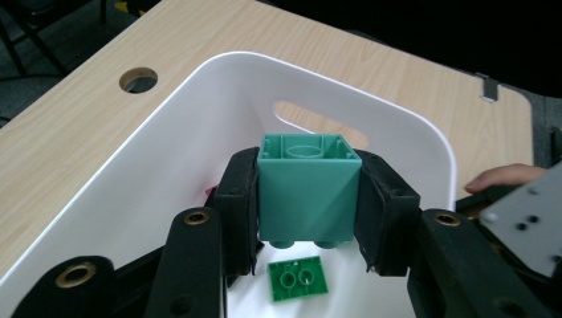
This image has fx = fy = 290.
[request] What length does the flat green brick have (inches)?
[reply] 1.8
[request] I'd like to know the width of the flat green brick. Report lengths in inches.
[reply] 1.1
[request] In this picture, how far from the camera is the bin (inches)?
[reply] 8.8
